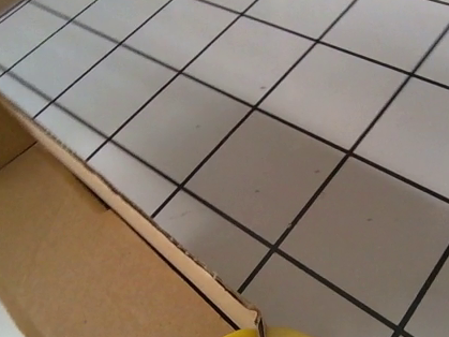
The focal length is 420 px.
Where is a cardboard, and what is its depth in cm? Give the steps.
Location: (107, 298)
Edges: (6, 307), (111, 185)
Size in the image = sqrt((111 - 6)^2 + (307 - 185)^2) = 161 px
Physical size ≈ 5.7 cm
Distance from the camera = focal length * physical size / size in the image = 420 * 5.7 / 161 = 14.9 cm
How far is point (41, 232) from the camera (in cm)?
15.7
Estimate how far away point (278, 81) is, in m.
0.398
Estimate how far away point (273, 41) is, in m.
0.428
